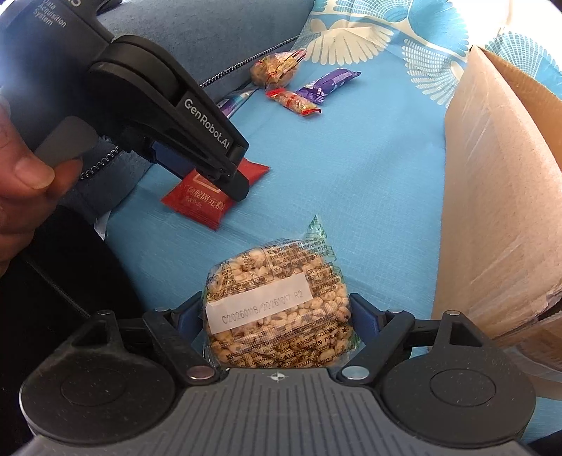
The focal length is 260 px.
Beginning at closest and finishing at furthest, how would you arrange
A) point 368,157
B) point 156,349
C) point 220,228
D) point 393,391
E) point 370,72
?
point 393,391, point 156,349, point 220,228, point 368,157, point 370,72

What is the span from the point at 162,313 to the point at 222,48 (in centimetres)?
30.8

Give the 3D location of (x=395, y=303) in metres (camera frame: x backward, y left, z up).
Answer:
(-0.168, -0.083, -0.049)

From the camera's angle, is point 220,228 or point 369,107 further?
point 369,107

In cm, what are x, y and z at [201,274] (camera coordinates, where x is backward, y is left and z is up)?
(-18.0, 5.5, -2.8)

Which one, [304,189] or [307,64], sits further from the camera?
[307,64]

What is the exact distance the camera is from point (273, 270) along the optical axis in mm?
119

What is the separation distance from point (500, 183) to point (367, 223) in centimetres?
11.1

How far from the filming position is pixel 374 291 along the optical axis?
0.174m

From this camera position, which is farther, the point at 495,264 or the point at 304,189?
the point at 304,189

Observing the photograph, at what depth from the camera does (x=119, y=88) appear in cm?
6.5

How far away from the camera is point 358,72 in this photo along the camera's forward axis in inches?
12.85

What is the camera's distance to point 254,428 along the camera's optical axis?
4.0cm

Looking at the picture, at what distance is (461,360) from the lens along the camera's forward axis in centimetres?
5.3

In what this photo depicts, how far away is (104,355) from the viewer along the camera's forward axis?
5.6 cm

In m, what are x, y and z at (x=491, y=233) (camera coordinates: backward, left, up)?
(-0.116, -0.124, 0.001)

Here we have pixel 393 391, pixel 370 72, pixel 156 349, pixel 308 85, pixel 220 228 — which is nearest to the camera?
pixel 393 391

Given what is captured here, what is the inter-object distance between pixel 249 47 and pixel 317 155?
21.1cm

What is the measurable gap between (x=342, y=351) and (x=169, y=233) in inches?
6.12

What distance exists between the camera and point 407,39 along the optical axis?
0.341 meters

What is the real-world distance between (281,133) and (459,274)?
21.7 centimetres

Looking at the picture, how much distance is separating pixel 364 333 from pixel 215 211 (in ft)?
0.459

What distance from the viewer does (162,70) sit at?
0.069 m
